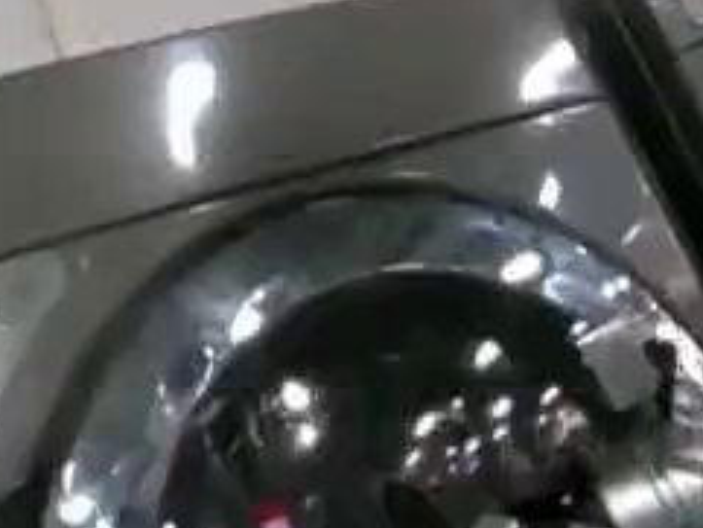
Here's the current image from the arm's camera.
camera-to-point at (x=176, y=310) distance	64.5 cm
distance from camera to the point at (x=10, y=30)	187.9 cm
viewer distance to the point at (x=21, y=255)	65.0 cm
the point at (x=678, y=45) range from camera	94.2 cm
